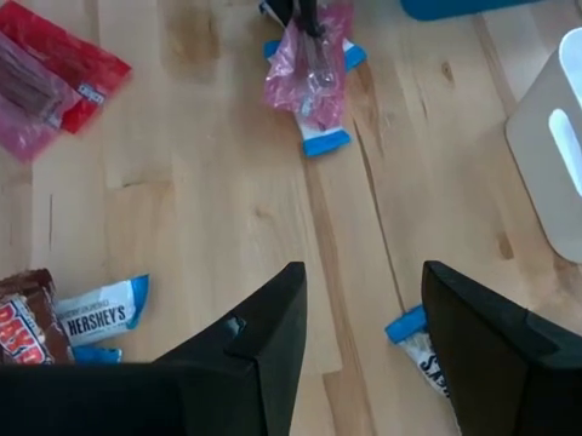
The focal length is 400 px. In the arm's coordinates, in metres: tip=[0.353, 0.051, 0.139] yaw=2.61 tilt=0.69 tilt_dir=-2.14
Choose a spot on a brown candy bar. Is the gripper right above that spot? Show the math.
Brown candy bar: at (9, 310)
Going straight down, the gripper lands at: (348, 322)
Offset right in the picture ≈ -0.178 m
Offset up in the picture ≈ 0.001 m
Picture right, in the arm's axes = (cos(yaw), sin(yaw)) = (cos(2.61), sin(2.61)) = (-0.862, 0.507)
Picture up, in the arm's axes = (-sin(yaw), cos(yaw)) = (-0.507, -0.862)
Move = offset right · picture right + offset up · picture up = -0.178 · (-0.862, 0.507) + 0.001 · (-0.507, -0.862) = (0.153, -0.091) m
Target = tip + move = (0.353, 0.051) + (0.153, -0.091) = (0.506, -0.040) m
Length of the move = √(0.153² + (-0.091)²) = 0.178 m
Lined up (within 0.02 m)? 0.178 ≥ 0.02, so no
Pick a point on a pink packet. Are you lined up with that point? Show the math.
Pink packet: at (12, 96)
Going straight down, the gripper lands at: (348, 322)
Offset right in the picture ≈ -0.229 m
Offset up in the picture ≈ 0.145 m
Picture right, in the arm's axes = (cos(yaw), sin(yaw)) = (cos(2.61), sin(2.61)) = (-0.862, 0.507)
Picture up, in the arm's axes = (-sin(yaw), cos(yaw)) = (-0.507, -0.862)
Move = offset right · picture right + offset up · picture up = -0.229 · (-0.862, 0.507) + 0.145 · (-0.507, -0.862) = (0.124, -0.241) m
Target = tip + move = (0.353, 0.051) + (0.124, -0.241) = (0.477, -0.190) m
Length of the move = √(0.124² + (-0.241)²) = 0.271 m
Lined up (within 0.02 m)? 0.271 ≥ 0.02, so no
